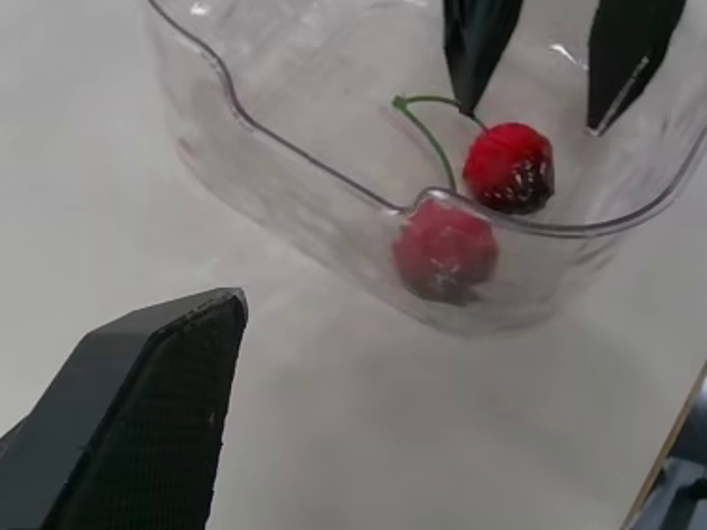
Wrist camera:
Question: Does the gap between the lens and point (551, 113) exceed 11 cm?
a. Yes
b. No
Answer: a.

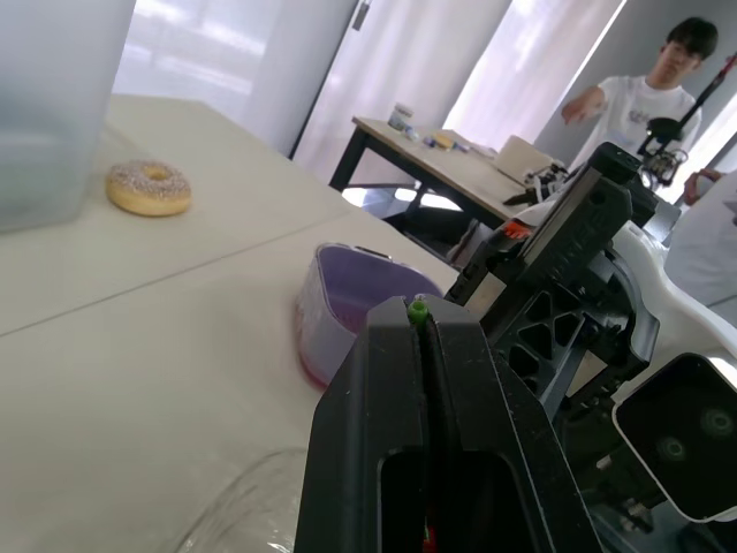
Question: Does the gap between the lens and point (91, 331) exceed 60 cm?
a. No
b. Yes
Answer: a.

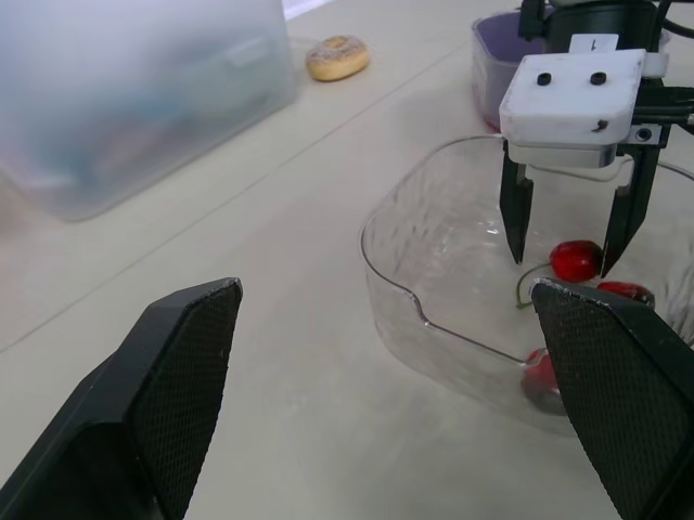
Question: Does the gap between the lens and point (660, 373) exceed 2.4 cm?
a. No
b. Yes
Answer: b.

